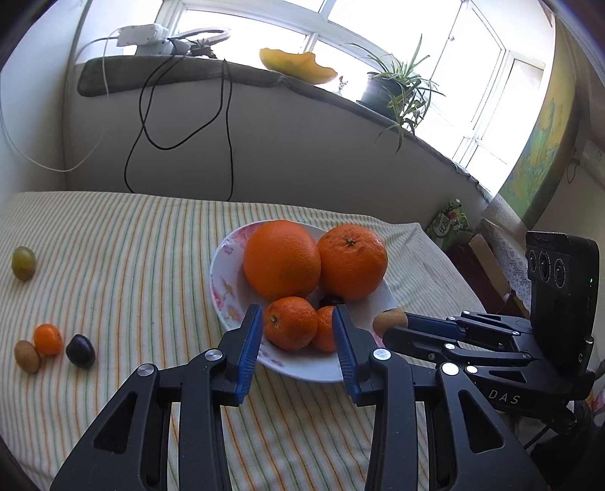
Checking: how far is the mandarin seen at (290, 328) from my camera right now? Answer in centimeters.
Roughly 14.9 centimeters from the viewpoint.

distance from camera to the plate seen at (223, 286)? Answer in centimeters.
Looks like 17.0 centimeters.

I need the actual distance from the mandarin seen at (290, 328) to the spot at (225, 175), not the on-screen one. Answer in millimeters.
Best guess: 412 millimeters.

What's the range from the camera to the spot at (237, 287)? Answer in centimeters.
I'd estimate 18.4 centimeters.

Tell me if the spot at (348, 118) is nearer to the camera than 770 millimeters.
Yes.

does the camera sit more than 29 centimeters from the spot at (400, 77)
Yes.

